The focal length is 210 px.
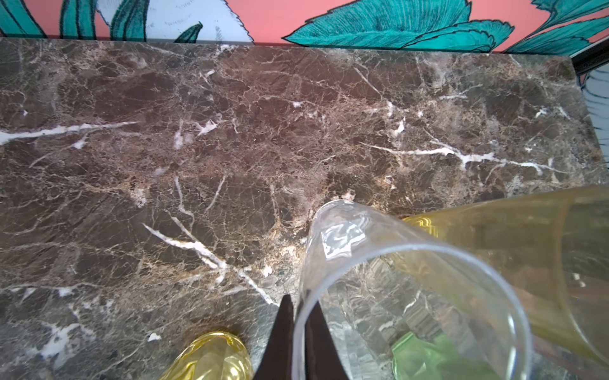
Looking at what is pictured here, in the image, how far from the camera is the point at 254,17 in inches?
8.87

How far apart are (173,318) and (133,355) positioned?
0.117 feet

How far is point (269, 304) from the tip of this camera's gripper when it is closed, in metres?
0.120

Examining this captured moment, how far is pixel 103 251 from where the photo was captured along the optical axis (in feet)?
0.580

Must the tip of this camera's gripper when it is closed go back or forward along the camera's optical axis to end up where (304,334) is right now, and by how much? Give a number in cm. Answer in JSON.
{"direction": "back", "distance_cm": 1.7}

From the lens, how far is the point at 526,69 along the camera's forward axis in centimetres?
33.4

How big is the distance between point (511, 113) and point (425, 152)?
0.558 ft

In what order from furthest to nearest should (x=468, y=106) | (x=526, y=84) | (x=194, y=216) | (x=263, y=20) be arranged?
1. (x=526, y=84)
2. (x=468, y=106)
3. (x=263, y=20)
4. (x=194, y=216)

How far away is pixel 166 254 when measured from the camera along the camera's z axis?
18.6 centimetres

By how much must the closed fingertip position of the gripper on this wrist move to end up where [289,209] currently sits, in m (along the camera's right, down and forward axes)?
(-0.009, -0.027, 0.122)

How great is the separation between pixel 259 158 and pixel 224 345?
156 millimetres

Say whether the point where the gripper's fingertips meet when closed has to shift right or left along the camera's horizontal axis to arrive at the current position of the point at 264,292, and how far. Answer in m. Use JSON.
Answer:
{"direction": "left", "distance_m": 0.031}

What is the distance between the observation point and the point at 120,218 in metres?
0.183

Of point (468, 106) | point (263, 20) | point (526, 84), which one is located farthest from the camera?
point (526, 84)

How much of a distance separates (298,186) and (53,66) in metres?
0.243

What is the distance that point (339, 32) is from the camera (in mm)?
260

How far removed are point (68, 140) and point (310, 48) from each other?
0.818 feet

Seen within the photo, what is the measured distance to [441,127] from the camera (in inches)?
10.91

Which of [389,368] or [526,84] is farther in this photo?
[526,84]

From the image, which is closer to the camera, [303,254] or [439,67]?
[303,254]

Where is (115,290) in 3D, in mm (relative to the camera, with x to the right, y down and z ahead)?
(-149, 82, 174)

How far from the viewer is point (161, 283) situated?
0.598 feet

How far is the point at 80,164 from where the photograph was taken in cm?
18.3

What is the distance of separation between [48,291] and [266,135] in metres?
0.211

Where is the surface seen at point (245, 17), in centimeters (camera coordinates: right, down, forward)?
(-5.6, -16.2, 22.3)

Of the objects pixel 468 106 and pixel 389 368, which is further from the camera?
pixel 468 106

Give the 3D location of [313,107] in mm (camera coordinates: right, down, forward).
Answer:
(17, -80, 241)
